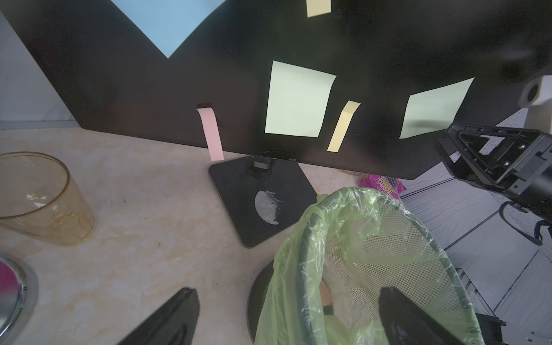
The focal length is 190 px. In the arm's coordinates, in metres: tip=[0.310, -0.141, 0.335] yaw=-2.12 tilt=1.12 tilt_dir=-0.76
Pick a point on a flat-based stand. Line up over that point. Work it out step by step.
Flat-based stand: at (233, 191)
Going straight down, the gripper lands at: (209, 314)
Gap right in the image ≈ 0.008 m
Gap up in the image ≈ 0.221 m
Image right, in the arm's axes = (cos(yaw), sin(yaw)) = (cos(-2.12), sin(-2.12)) = (-0.522, -0.853)
Image up, in the arm's axes = (-sin(yaw), cos(yaw)) = (0.853, -0.522)
Move = gap right × image right + gap up × image up = 0.008 × (-0.522, -0.853) + 0.221 × (0.853, -0.522) = (0.184, -0.122) m
Goal = tip + move = (0.310, -0.141) + (0.184, -0.122) = (0.494, -0.263) m
Distance to move = √(0.184² + (-0.122)²) = 0.221 m
Lined up before the move (within 0.02 m)? 0.221 ≥ 0.02, so no
